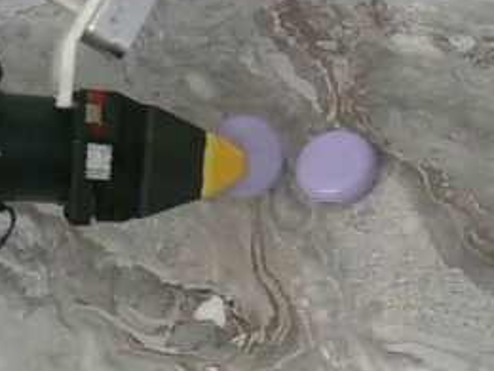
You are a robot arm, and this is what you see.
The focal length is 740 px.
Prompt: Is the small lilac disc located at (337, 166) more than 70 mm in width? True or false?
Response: False.

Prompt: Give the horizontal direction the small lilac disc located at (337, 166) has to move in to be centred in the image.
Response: left

